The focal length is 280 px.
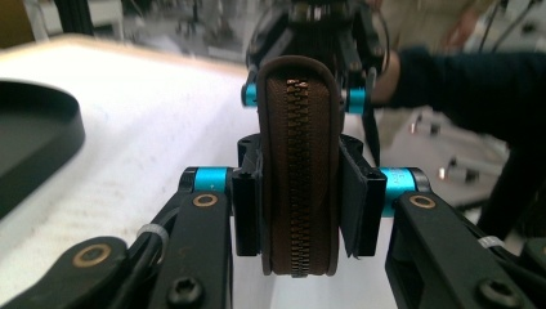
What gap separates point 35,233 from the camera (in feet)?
0.596

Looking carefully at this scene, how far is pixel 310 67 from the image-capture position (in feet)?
0.293

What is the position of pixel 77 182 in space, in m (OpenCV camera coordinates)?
(-0.158, 0.022, 0.225)

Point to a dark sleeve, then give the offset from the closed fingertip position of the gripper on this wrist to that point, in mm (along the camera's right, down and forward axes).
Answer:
(464, 80), offset (214, -94, 211)

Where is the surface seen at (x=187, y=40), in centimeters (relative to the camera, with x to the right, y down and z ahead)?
(-86.4, -114.9, 280.6)

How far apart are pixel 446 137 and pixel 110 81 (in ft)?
6.995

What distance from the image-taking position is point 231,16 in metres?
2.915

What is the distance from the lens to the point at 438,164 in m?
1.619

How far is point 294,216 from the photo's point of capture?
0.323ft

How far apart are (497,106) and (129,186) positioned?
40.4 centimetres

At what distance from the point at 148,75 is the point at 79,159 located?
0.730 ft

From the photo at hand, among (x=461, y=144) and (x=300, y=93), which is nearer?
(x=300, y=93)

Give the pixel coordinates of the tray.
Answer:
[39,140]

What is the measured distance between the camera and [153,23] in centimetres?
304.5

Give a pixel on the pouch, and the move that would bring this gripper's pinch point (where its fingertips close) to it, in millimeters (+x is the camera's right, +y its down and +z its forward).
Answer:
[299,168], offset (-1, -3, -18)

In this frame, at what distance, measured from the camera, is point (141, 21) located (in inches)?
118.55

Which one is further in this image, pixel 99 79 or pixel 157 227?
pixel 99 79

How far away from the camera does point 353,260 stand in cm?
20.8

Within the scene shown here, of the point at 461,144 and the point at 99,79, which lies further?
the point at 461,144

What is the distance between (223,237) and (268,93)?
1.95 inches
